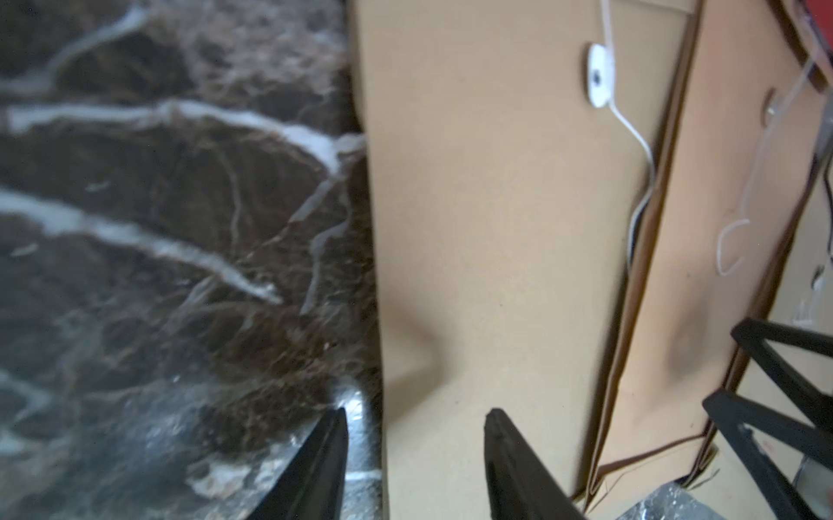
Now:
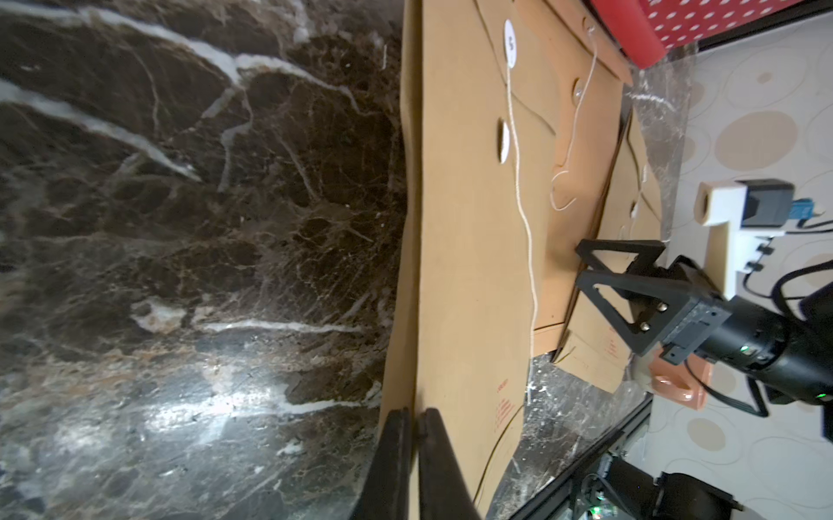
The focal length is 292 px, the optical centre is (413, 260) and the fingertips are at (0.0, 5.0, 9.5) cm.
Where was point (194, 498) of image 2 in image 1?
out of view
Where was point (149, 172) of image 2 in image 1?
[221, 299]
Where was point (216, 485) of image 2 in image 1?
out of view
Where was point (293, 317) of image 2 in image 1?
[376, 463]
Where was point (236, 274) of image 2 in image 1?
[313, 416]
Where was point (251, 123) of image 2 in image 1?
[348, 222]
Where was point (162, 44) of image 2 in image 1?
[249, 136]
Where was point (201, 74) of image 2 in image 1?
[294, 167]
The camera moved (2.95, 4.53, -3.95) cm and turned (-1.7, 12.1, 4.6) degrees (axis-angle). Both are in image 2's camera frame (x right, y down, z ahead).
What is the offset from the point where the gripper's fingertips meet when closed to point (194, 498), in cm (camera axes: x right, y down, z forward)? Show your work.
In image 1: out of view, so can't triangulate
Depth by eye ~ 13.2 cm
Right of the camera ~ -10.0 cm
Down from the camera ~ 10.1 cm
Offset = (right, down, depth) - fingertips = (-10.0, 10.1, 13.2) - (0.0, 5.0, 9.5) = (-10.0, 5.1, 3.7) cm
Is that point where the fingertips would close? no
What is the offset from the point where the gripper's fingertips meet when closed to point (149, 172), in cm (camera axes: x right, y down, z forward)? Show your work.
In image 1: (221, 299)
Lens distortion: small
Corrected for the turn = (221, 299) rotated by (1.7, -12.1, -4.6) degrees = (123, 317)
Parallax in y = 317 - 172 = 145 px
Pixels from centre = 317 - 260 = 57 px
Depth = (focal length * move down - pixels from centre * move ahead) / parallax = (292 * 4.53 - 57 * (-3.95)) / 145 = (1322.76 - (-225.15)) / 145 = 1547.91 / 145 = 10.7 cm
Right of the camera ~ -9.7 cm
Down from the camera ~ -3.0 cm
Offset = (right, down, depth) - fingertips = (-9.7, -3.0, 10.7) - (0.0, 5.0, 9.5) = (-9.7, -8.0, 1.2) cm
Is that point where the fingertips would close? no
